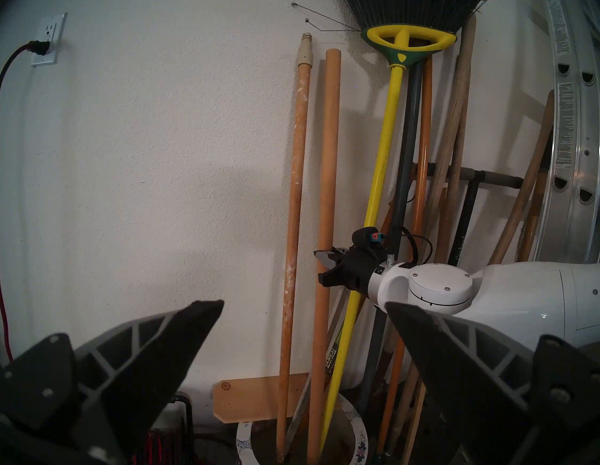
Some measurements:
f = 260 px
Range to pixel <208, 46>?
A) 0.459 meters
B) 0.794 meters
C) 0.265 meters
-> A) 0.459 meters
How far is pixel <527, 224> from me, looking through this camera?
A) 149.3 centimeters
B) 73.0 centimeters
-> B) 73.0 centimeters
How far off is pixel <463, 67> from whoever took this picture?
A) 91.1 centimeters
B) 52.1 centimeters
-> B) 52.1 centimeters
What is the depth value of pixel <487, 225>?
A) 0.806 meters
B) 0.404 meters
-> A) 0.806 meters
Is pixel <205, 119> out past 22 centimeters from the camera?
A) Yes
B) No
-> A) Yes
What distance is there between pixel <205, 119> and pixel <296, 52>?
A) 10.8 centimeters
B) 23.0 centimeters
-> B) 23.0 centimeters
